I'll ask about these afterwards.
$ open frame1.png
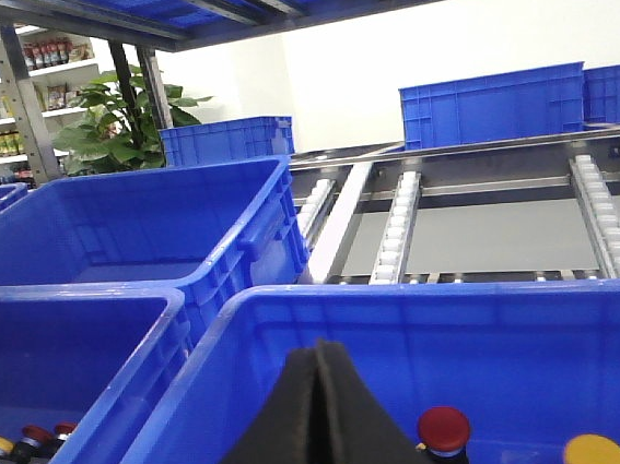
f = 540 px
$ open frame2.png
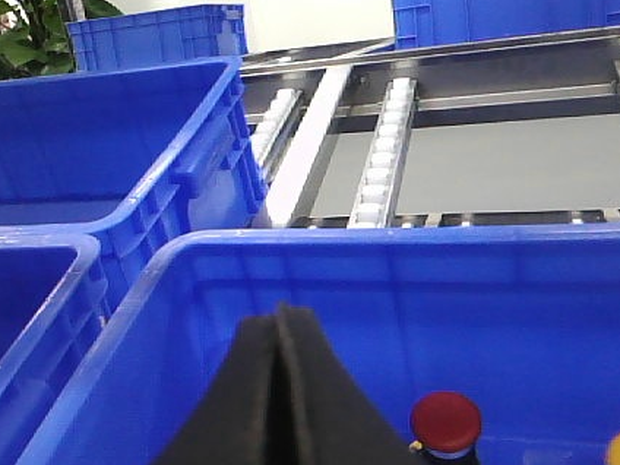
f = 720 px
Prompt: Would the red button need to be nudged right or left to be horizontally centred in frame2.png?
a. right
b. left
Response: b

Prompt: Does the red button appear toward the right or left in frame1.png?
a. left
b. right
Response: b

